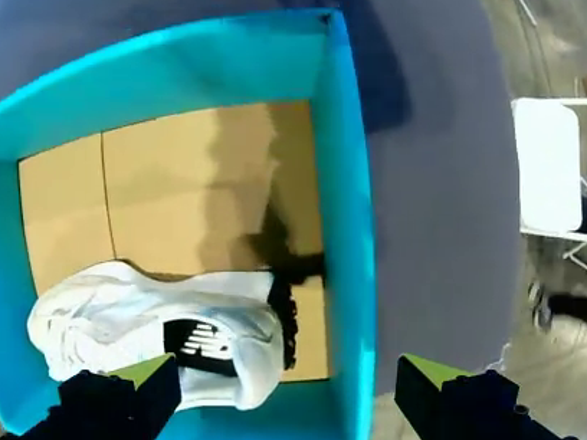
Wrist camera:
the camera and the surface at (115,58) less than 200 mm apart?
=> Yep
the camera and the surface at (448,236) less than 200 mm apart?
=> Nope
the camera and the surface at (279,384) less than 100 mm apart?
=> Nope
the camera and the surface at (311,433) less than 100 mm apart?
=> Nope
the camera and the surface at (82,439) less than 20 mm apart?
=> Nope
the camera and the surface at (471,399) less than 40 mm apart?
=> Nope
